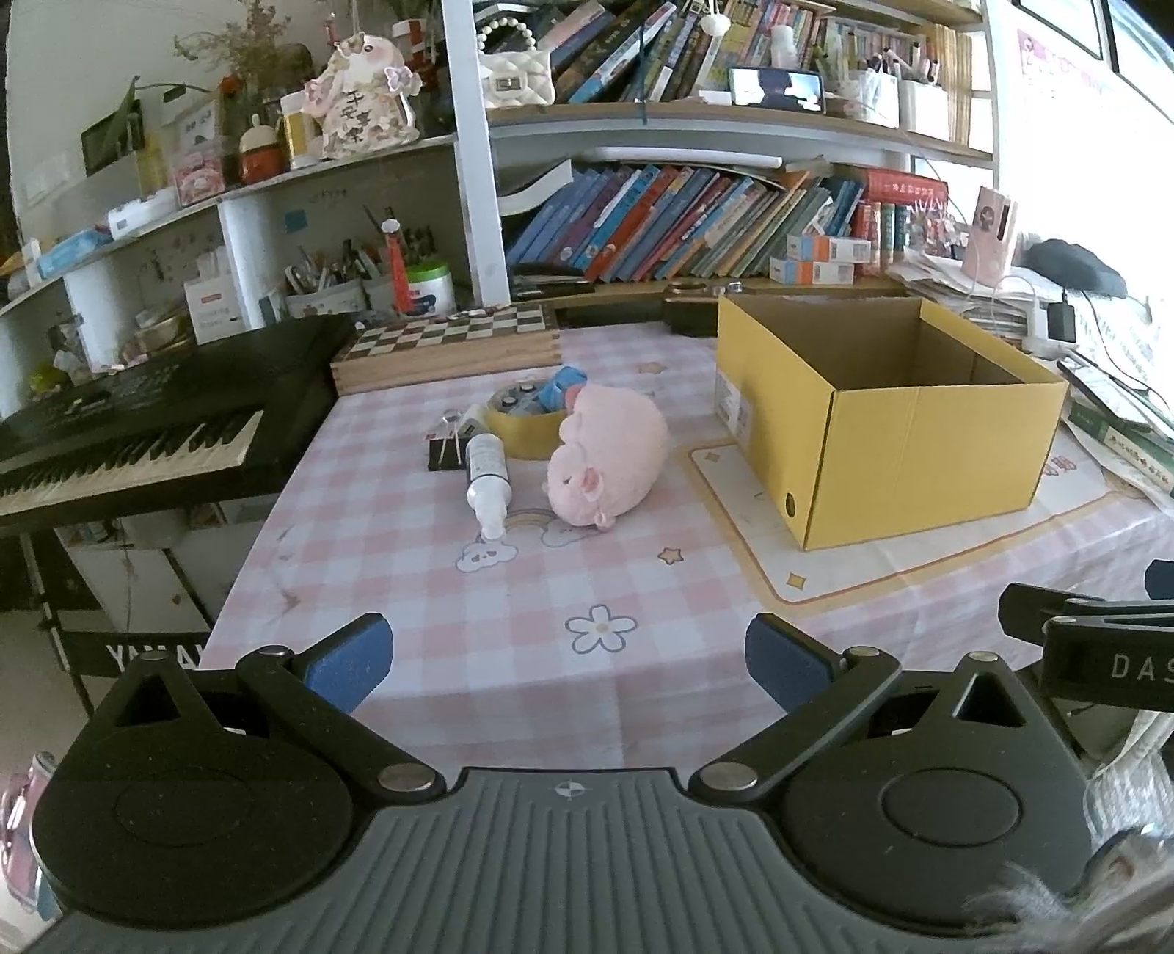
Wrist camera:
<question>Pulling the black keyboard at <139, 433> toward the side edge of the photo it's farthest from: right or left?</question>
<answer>Right</answer>
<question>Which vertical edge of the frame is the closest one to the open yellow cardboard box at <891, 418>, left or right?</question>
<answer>Right</answer>
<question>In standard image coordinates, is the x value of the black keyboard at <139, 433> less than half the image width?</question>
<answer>Yes</answer>
